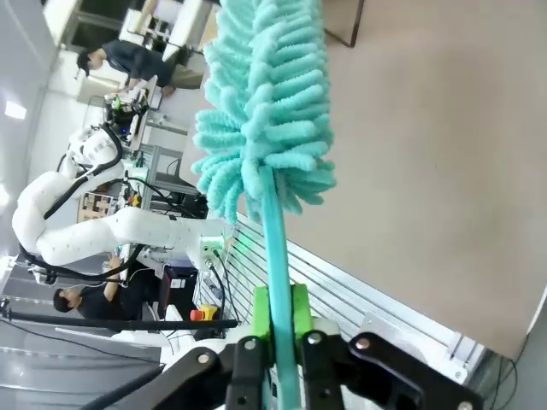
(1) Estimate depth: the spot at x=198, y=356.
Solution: 9.3 centimeters
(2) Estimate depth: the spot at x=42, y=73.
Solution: 380.3 centimeters
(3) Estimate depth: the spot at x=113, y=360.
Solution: 323.2 centimeters
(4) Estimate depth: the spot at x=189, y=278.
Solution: 234.3 centimeters
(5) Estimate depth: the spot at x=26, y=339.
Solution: 277.7 centimeters
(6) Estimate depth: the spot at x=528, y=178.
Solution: 25.4 centimeters
